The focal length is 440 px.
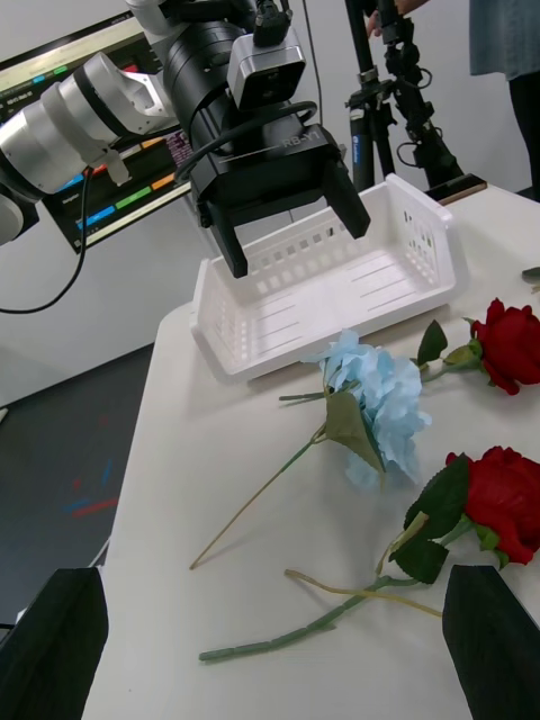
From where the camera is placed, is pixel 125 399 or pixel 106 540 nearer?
pixel 106 540

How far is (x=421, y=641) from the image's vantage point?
310 mm

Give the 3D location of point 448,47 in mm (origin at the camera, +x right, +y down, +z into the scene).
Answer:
(864, -1476, 2054)

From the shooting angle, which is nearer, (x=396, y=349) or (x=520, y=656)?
(x=520, y=656)

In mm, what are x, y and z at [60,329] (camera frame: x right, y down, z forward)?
(-1236, -197, 2668)

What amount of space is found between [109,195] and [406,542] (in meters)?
1.792

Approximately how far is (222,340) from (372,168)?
0.657 metres

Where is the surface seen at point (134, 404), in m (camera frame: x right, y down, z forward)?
(-0.680, 0.225, 2.318)

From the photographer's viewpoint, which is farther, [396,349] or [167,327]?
[167,327]

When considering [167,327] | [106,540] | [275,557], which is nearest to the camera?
[275,557]

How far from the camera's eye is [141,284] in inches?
100.58

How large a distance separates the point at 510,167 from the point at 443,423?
2559 millimetres

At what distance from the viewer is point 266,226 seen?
230.5 centimetres

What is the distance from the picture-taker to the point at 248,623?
373 millimetres

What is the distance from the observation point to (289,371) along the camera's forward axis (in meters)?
0.633

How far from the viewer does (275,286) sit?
0.815 metres

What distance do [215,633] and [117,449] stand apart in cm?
180.8

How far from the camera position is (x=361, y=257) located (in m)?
0.789

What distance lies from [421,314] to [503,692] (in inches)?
22.28

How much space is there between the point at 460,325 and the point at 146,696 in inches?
20.07

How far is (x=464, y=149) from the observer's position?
2.315 meters

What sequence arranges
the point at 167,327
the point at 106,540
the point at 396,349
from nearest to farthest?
the point at 396,349 < the point at 167,327 < the point at 106,540

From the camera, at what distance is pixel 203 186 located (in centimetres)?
30.4
